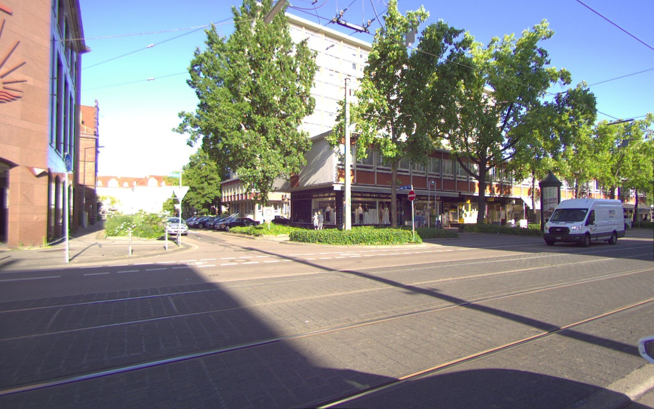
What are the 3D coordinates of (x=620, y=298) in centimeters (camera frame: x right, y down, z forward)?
(538, 163, 621)

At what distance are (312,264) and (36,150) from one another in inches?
523

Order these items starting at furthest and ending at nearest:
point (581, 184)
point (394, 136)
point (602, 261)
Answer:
point (581, 184), point (394, 136), point (602, 261)

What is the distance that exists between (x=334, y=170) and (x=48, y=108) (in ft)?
59.3

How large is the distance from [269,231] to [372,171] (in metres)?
10.2

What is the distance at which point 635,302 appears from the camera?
6046mm

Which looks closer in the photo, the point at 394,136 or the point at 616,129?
the point at 394,136

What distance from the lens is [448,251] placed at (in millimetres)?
14898

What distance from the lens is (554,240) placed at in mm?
20032

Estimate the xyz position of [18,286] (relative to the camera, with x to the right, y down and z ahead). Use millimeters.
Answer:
(-7843, 1931, 8446)

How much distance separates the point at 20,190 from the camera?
1391 cm

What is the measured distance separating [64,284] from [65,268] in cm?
306

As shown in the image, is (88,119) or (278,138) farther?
(88,119)

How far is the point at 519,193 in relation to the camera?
4340cm

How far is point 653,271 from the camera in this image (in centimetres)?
908

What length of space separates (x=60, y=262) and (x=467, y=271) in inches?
532

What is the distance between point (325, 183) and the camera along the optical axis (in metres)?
30.0

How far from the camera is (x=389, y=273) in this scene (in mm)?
9032

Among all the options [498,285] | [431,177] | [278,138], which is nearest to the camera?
[498,285]

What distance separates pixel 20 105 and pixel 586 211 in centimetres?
2800

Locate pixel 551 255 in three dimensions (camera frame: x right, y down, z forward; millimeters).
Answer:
(8174, 1723, 12333)

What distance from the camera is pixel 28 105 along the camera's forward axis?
1417 centimetres

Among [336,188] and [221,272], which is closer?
[221,272]
